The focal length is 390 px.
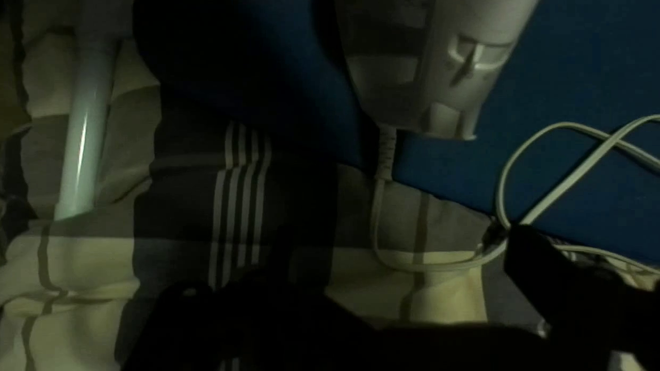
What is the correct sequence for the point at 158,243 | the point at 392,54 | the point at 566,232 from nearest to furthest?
the point at 392,54
the point at 158,243
the point at 566,232

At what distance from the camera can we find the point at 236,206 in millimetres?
307

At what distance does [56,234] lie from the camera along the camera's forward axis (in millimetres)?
309

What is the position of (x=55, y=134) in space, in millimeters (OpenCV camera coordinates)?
(-238, -45, 341)

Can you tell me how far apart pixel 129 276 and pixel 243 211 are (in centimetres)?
10.4

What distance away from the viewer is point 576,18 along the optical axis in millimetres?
348

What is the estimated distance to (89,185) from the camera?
324mm

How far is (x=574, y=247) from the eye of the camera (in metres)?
0.345

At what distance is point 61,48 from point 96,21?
0.044m

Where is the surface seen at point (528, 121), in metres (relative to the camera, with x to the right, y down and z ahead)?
(0.172, -0.056, 0.342)

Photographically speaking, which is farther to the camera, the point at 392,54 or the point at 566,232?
the point at 566,232

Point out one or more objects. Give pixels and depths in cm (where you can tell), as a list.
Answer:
- white board leg (82,139): 32.9 cm
- iron (439,64)

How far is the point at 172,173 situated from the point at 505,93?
0.287 metres

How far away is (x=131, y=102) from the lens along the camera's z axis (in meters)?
0.331

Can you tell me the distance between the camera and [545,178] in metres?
0.344

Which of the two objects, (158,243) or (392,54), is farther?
(158,243)

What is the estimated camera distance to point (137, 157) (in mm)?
320

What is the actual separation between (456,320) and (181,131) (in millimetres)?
277
